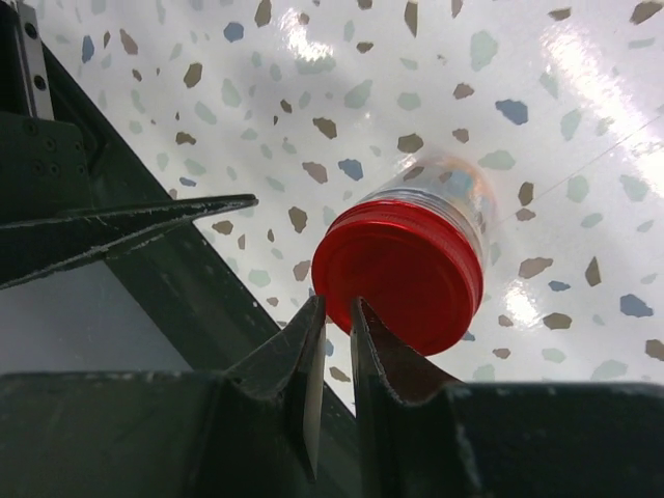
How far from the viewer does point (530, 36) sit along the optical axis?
0.695 feet

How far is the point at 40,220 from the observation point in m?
0.128

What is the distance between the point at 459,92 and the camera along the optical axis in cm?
23.3

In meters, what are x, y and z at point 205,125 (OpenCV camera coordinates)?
(-0.100, -0.097, 0.302)

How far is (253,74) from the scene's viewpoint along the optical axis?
27.5cm

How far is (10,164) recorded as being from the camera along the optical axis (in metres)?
0.144

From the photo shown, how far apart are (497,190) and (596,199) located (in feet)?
0.172

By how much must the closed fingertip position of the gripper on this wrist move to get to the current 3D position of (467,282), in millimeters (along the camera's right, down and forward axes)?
(44, -9, -13)

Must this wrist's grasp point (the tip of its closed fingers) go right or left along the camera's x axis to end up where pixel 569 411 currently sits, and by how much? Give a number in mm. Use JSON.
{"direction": "right", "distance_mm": 20}

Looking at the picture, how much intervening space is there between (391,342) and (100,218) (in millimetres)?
105

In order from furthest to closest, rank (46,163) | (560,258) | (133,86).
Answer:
(133,86), (560,258), (46,163)

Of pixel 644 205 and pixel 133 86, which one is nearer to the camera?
pixel 644 205

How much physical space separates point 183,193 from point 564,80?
27.6 cm

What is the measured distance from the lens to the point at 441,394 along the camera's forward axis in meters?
0.034

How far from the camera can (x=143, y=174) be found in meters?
0.338

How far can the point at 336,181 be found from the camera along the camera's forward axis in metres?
0.279

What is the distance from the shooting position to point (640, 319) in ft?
0.780

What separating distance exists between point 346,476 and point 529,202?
0.281 m

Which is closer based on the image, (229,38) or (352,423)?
(229,38)

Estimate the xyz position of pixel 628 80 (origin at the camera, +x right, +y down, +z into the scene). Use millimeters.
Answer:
(145, -88, 203)

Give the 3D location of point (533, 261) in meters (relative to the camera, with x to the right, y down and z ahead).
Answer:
(0.119, 0.004, 0.249)

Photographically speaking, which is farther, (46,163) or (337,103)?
(337,103)

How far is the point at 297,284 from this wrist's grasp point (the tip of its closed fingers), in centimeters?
17.3

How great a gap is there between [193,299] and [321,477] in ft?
0.658

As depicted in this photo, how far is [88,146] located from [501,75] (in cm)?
32.1

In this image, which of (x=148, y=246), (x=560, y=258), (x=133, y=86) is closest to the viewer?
(x=560, y=258)

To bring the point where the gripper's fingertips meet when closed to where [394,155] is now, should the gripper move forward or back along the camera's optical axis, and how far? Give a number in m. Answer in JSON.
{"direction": "forward", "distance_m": 0.109}
